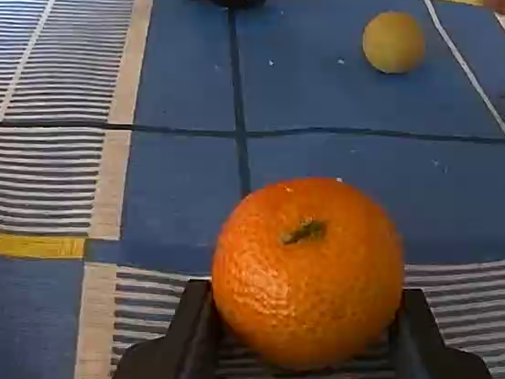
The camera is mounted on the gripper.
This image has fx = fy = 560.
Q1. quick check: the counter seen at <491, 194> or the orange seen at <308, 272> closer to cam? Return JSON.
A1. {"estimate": "orange"}

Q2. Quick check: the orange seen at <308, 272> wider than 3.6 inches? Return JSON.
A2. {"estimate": false}

